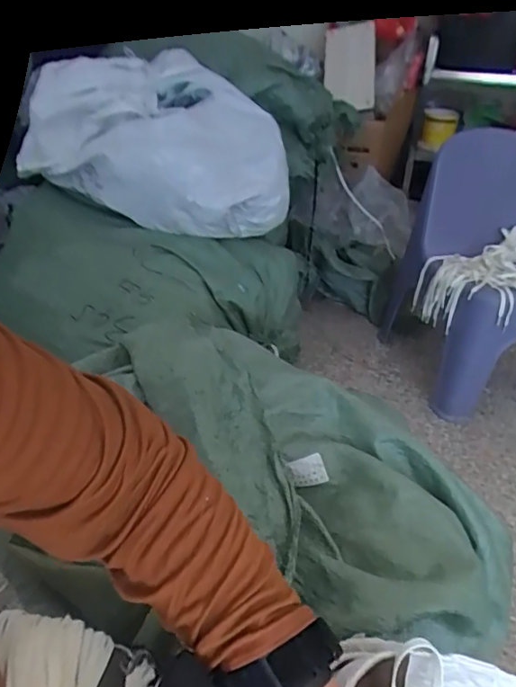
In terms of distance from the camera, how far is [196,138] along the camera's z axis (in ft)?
3.707

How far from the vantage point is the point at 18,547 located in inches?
24.03

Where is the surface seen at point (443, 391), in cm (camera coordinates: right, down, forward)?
(45.8, 11.9, 130.6)

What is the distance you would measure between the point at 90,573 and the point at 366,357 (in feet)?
3.299

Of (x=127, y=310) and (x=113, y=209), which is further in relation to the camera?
(x=113, y=209)

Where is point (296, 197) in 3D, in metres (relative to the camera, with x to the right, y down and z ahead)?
(0.121, -0.459, 1.660)

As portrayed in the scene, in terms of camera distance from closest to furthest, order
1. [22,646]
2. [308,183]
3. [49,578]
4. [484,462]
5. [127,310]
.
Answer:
[22,646]
[49,578]
[127,310]
[484,462]
[308,183]

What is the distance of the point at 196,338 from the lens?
2.474 ft

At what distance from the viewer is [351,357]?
142.8cm

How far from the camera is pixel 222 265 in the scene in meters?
1.135

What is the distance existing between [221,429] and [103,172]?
0.729 m

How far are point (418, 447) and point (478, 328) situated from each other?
1.799 ft

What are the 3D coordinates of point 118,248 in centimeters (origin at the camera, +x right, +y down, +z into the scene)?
(-29.4, -20.0, 111.2)

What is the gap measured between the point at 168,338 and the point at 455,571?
468 mm

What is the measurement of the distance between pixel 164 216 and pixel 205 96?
333 mm

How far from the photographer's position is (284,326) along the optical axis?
116.0 centimetres

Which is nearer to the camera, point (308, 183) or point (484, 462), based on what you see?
point (484, 462)

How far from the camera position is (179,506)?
0.315 meters

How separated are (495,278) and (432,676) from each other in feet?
3.017

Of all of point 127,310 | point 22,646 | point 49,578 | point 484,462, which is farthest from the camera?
point 484,462

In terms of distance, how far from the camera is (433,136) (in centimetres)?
174.1

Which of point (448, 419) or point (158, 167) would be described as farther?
point (448, 419)

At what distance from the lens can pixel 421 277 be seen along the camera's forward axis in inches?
52.12
